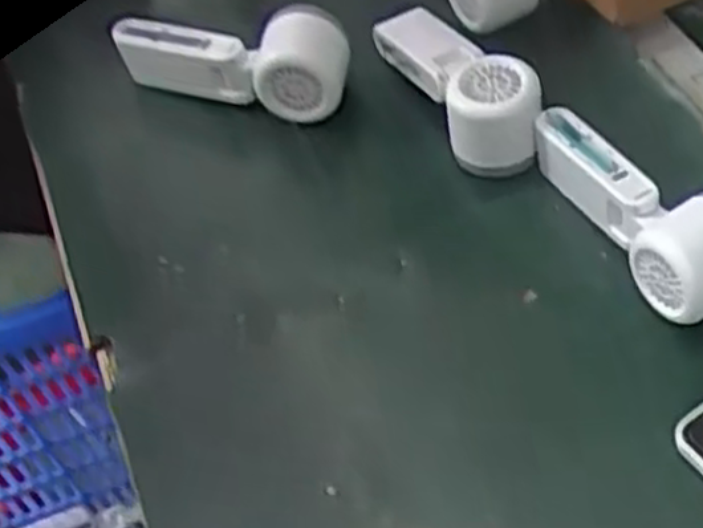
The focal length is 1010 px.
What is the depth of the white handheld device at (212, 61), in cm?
69.7
